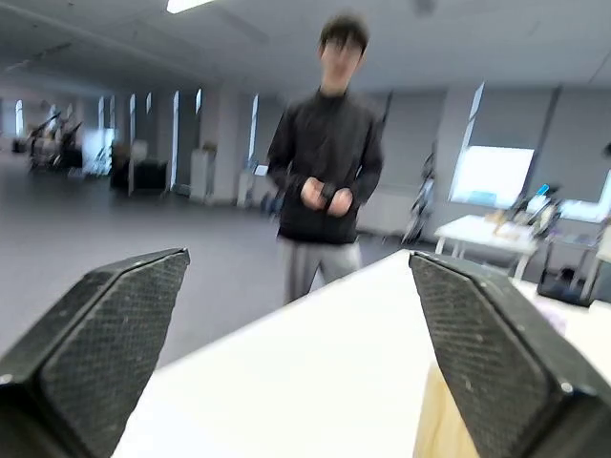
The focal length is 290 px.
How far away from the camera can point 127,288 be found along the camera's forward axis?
70 millimetres

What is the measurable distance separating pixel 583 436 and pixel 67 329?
0.352 feet

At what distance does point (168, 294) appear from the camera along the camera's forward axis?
0.091 meters

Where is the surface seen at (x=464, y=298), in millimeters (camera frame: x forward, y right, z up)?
(70, 38, -13)

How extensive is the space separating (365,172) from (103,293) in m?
1.309

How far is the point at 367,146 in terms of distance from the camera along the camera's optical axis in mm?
1260

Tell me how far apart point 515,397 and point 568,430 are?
0.010 m

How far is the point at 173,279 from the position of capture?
0.306 feet

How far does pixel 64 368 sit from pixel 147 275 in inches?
1.02

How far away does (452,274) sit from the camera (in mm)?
75

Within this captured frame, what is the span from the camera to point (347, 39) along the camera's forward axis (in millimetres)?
1097

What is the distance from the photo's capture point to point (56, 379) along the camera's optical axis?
0.060m

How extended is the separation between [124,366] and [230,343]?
55.3cm

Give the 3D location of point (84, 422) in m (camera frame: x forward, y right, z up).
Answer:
(0.066, -0.051, -0.041)

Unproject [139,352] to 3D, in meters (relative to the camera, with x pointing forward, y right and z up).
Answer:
(0.077, -0.044, -0.029)

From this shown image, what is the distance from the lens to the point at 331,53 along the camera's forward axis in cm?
111.8

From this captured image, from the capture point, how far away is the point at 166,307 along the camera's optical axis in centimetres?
9.0
